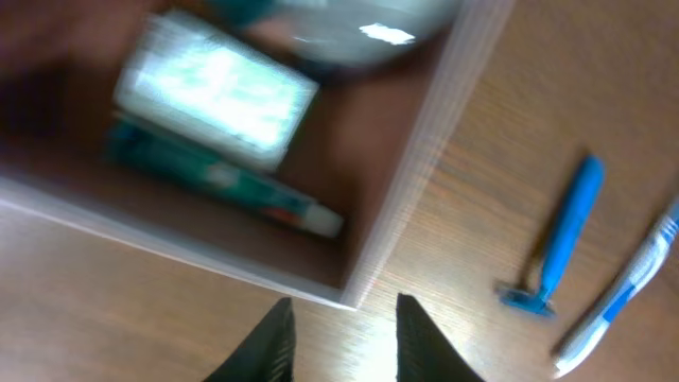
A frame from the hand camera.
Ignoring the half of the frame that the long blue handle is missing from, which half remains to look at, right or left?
Right.
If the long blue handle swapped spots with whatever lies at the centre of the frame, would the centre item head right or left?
Right.
